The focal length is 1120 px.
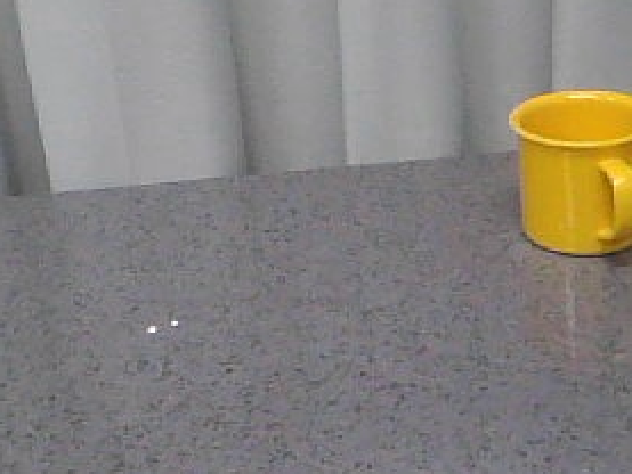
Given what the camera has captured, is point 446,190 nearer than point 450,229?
No

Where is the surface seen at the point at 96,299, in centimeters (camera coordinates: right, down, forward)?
(-11.8, 3.3, 60.9)

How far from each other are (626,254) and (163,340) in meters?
0.246

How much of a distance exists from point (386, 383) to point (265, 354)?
6.6cm

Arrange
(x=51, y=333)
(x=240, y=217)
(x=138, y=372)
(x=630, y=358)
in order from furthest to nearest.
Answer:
(x=240, y=217), (x=51, y=333), (x=138, y=372), (x=630, y=358)

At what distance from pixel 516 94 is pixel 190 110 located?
215mm

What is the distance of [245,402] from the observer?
20.07 inches

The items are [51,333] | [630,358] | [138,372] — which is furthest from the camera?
[51,333]

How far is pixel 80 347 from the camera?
1.862 ft

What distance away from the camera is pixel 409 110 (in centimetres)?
72.1

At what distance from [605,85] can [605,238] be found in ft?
0.544

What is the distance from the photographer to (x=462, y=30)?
2.330 ft

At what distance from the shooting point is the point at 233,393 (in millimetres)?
518

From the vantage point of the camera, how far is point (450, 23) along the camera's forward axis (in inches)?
27.55

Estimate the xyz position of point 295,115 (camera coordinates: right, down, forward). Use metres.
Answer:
(-0.014, -0.081, 0.741)

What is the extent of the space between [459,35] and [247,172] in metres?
0.170

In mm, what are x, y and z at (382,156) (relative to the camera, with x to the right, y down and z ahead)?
(44, -54, 737)

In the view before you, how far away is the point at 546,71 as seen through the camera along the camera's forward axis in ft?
2.371

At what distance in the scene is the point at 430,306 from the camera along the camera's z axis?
566 mm

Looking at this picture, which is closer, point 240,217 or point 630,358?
point 630,358

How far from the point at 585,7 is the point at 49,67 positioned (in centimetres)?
33.9

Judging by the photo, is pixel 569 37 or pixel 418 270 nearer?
pixel 418 270

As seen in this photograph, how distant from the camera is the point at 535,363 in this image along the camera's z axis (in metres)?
0.513
